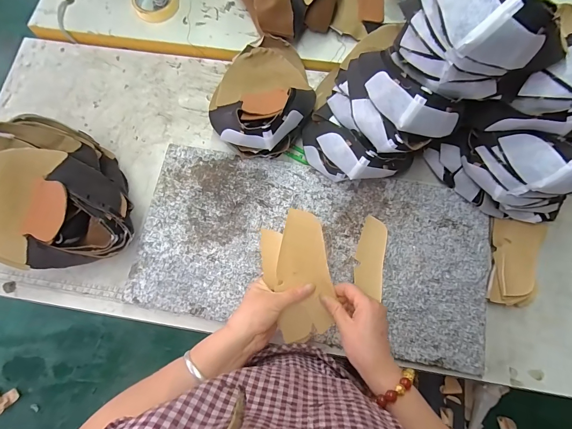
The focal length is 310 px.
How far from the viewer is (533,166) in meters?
0.404

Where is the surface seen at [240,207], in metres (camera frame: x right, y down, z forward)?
(-0.083, -0.012, 0.561)

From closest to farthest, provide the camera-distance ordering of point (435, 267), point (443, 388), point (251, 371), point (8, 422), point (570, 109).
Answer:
point (251, 371) < point (570, 109) < point (435, 267) < point (443, 388) < point (8, 422)

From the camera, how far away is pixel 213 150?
23.20 inches

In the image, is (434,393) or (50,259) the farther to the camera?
(434,393)

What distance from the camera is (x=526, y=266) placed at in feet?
1.622

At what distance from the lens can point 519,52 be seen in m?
0.301

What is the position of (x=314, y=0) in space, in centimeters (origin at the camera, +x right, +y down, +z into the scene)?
(5.1, -38.7, 56.1)

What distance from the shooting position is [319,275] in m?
0.405

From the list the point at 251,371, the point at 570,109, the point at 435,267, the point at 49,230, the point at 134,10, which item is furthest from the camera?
the point at 134,10

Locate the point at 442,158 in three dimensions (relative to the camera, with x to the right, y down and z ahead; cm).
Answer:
(26.9, -9.5, 53.3)

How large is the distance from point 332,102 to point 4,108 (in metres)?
0.675

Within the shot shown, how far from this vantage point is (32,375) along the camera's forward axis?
117.4 cm

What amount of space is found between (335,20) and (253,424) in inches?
27.53

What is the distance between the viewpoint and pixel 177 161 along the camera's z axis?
0.586 m

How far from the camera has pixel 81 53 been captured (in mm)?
658

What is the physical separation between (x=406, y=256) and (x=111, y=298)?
52.3cm

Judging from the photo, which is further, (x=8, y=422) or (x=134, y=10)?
(x=8, y=422)

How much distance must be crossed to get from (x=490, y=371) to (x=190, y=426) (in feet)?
1.607

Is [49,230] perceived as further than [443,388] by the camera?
No

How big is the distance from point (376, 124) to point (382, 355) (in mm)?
306

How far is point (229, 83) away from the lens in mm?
567

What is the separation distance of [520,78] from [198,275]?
54.1 centimetres
